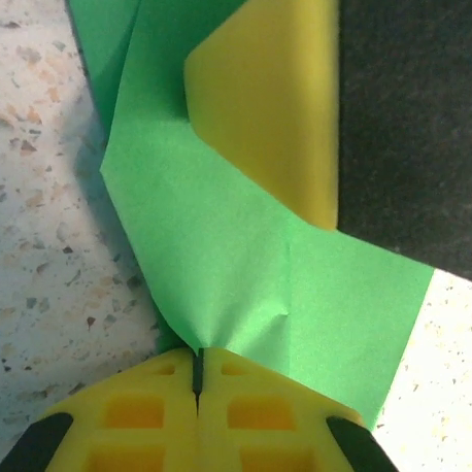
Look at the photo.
1. In the gripper's own frame, where vertically is the paper located at (x=213, y=235) compared with the gripper's line of pointing?
up: 0.029 meters
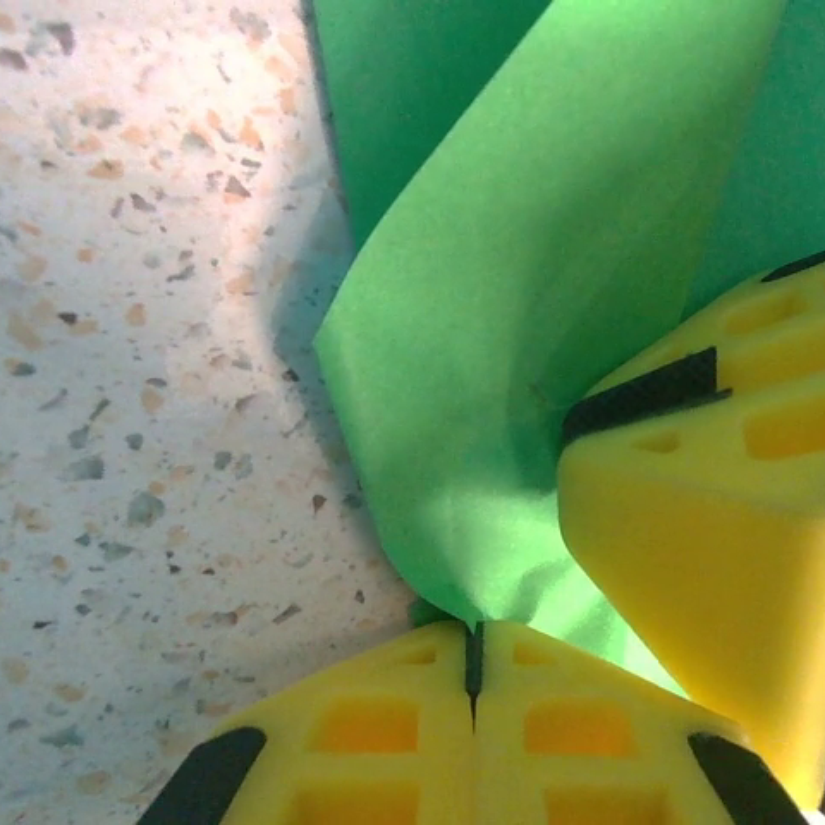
2. In the gripper's own frame, where vertically is the paper located at (x=518, y=310) compared with the gripper's line of pointing?
up: 0.046 meters
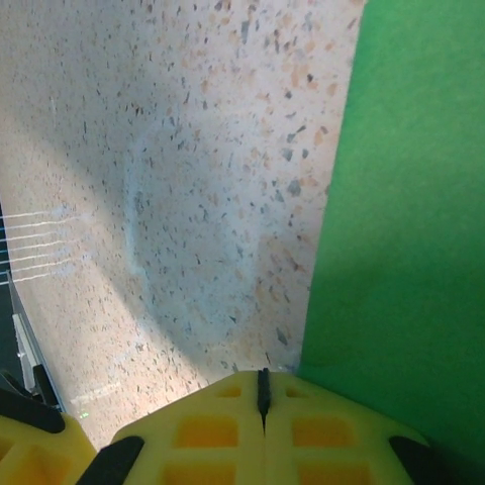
3. In the gripper's own frame, where vertically is the paper located at (x=451, y=223) compared with the gripper's line of pointing?
up: 0.051 meters
